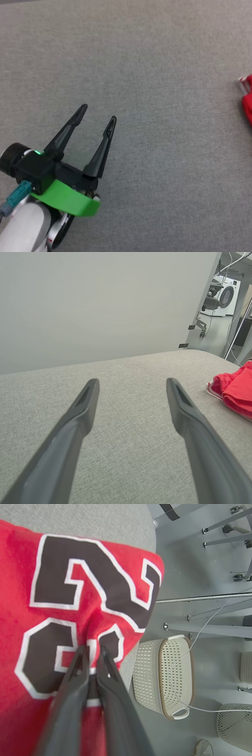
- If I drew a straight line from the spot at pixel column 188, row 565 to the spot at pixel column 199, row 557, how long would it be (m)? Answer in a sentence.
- I'd say 0.17 meters.
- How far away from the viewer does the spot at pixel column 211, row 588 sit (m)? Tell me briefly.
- 1.58 meters, roughly.
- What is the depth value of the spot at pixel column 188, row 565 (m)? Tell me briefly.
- 1.38 meters from the camera.
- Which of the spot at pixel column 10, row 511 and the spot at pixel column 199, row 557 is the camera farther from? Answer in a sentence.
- The spot at pixel column 199, row 557 is more distant.
